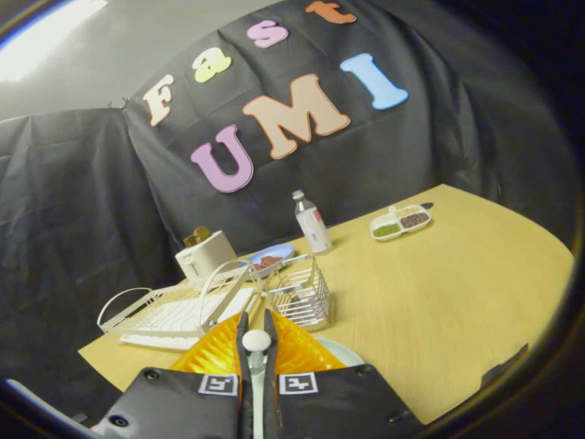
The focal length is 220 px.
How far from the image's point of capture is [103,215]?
811 millimetres

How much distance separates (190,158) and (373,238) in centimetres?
95.3

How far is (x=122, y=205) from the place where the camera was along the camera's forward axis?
0.925 metres

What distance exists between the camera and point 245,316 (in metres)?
0.124

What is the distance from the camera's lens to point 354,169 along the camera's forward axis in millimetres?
816

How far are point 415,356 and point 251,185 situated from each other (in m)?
0.931

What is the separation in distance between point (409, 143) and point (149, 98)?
1.428m

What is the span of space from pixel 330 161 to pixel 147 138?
1.042m

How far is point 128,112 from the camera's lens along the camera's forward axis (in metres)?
1.029

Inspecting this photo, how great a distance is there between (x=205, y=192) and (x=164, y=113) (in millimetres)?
615

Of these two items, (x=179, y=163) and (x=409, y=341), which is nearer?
(x=409, y=341)

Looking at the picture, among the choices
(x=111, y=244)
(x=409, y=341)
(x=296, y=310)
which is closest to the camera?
(x=409, y=341)

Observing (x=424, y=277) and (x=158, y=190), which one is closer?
(x=424, y=277)

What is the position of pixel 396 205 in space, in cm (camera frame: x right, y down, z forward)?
(36.1, -5.8, 71.2)

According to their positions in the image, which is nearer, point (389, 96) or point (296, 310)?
point (296, 310)

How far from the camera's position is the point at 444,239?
0.360 m

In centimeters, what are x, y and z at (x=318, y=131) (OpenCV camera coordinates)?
(11.3, -39.3, 81.0)

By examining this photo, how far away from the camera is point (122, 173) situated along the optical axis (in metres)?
0.978

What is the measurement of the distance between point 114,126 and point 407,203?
1652 millimetres

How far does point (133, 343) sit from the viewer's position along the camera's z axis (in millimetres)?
355

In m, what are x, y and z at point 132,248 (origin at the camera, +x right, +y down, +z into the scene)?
(-0.794, 0.166, 0.904)

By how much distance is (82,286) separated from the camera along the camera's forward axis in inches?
22.98

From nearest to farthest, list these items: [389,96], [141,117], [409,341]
1. [409,341]
2. [389,96]
3. [141,117]
